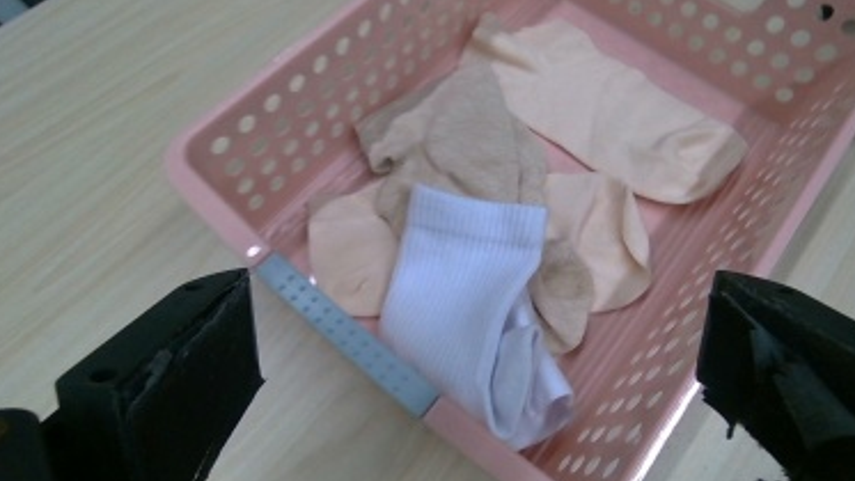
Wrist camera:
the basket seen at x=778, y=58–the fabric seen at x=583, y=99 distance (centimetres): 10.9
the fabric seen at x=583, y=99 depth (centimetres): 31.0
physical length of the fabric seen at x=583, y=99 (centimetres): 17.2
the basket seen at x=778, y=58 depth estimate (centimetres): 28.4
